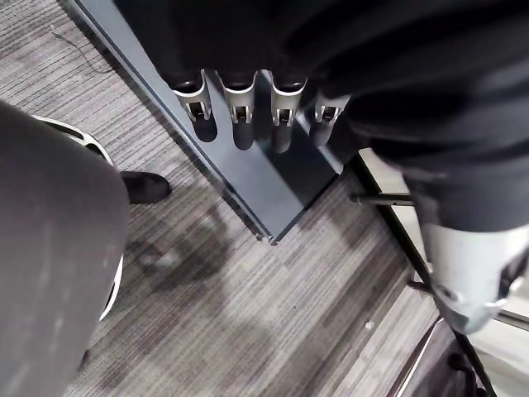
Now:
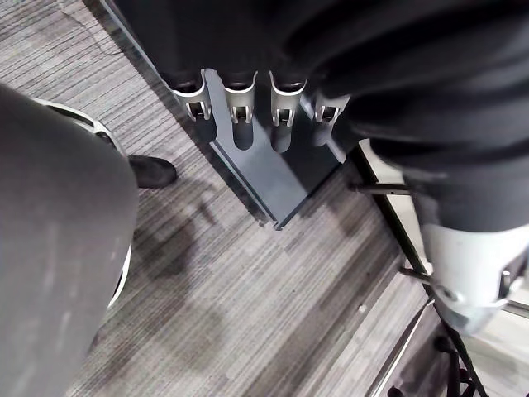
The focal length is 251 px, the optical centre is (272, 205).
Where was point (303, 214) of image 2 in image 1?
[303, 227]
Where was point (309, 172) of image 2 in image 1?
[305, 184]
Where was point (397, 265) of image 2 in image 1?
[406, 278]
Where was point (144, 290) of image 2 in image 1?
[137, 308]
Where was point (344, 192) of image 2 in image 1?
[345, 203]
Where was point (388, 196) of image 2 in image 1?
[393, 207]
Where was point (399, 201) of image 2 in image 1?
[404, 212]
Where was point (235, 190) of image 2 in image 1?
[230, 204]
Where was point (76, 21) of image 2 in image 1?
[67, 41]
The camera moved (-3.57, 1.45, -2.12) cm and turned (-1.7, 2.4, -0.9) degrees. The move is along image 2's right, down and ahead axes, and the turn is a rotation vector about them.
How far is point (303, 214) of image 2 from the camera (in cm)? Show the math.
Same point in image 1: (303, 227)
Lens distortion: small
With the camera's turn undone = (303, 227) rotated by (1.7, -2.4, 0.9) degrees = (292, 220)
Shift in x = 292 - 303 = -11 px
Pixels from centre = 292 - 272 = 20 px
Depth = (focal length · move right - pixels from centre · move ahead) / shift = (251 · (-3.57) - 20 · (-2.12)) / (-11) = (-896.07 - (-42.4)) / (-11) = -853.67 / (-11) = 77.6 cm
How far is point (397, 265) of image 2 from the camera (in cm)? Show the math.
Same point in image 1: (406, 278)
Lens distortion: small
With the camera's turn undone = (406, 278) rotated by (1.7, -2.4, 0.9) degrees = (391, 271)
Shift in x = 391 - 397 = -6 px, too small to triangulate
Depth by eye ≈ 96.9 cm
